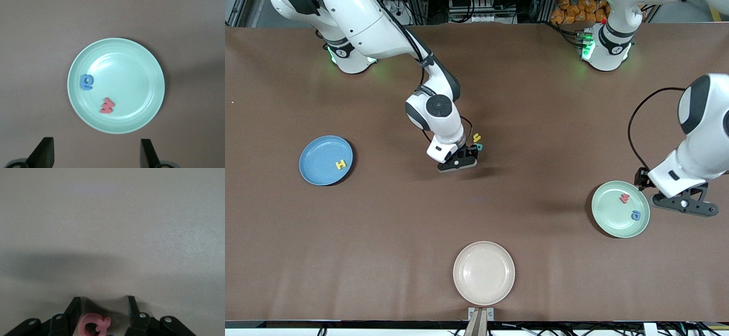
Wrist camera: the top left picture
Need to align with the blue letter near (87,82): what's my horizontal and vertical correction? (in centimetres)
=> left by 3.9, up by 2.3
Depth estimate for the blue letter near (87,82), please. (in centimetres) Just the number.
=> 44.6
